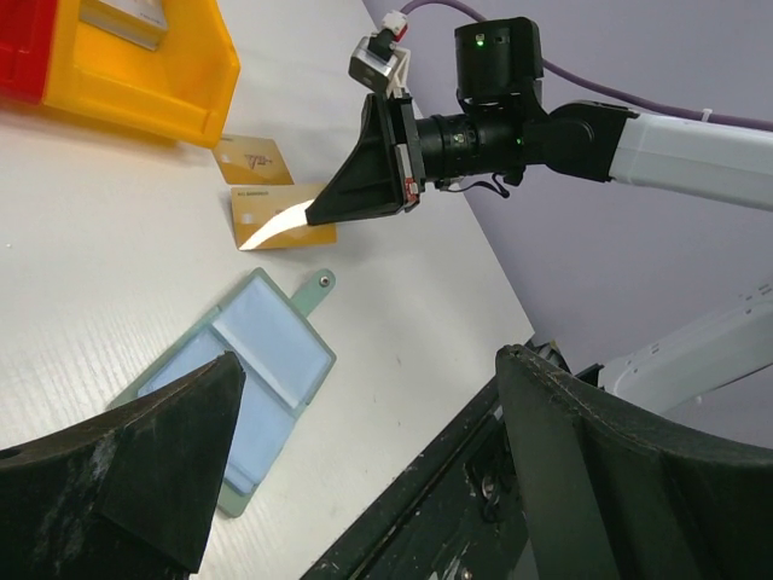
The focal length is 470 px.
Which is closer to the end-of-arm tool, the tan-gold credit card at (248, 160) or the gold card at (254, 204)? Format: JSON

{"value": "gold card"}

